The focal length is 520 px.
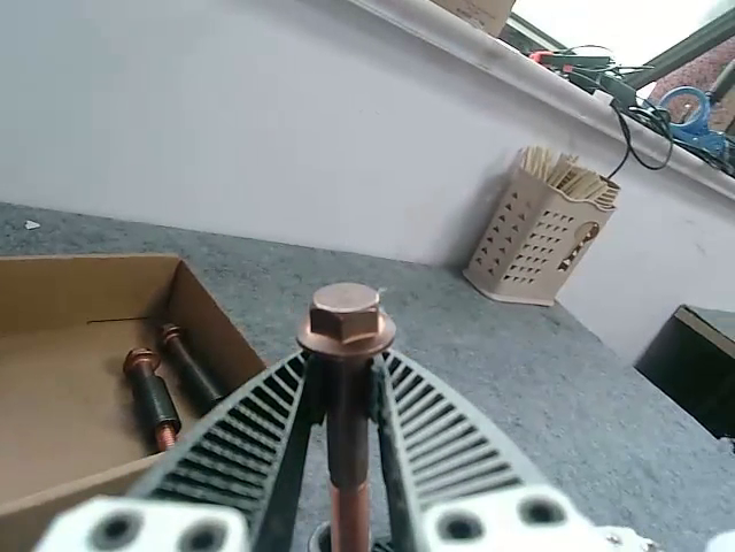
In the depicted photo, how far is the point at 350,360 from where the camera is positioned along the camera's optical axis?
0.112m

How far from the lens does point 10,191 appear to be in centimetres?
40.4

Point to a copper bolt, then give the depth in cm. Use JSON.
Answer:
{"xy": [345, 326], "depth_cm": 11.1}

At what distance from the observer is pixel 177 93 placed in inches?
16.34

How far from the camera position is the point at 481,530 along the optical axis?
73 millimetres

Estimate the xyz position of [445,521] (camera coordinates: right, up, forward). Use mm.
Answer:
(11, -35, 74)

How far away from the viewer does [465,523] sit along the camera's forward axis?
74mm

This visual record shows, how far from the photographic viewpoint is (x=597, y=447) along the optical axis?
46.2 cm

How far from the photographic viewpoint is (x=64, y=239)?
1.316ft

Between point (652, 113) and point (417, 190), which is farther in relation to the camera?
point (652, 113)

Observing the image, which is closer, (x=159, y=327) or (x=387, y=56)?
(x=159, y=327)

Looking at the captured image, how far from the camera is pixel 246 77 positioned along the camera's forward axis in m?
0.431

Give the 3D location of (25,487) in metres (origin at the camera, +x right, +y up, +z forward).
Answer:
(-0.154, -0.094, 0.232)

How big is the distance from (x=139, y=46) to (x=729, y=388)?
1.109 metres

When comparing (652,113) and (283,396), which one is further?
(652,113)

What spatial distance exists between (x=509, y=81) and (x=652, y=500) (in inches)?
15.83

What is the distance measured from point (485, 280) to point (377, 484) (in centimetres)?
38.5

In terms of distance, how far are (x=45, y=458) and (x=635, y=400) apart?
56.2cm
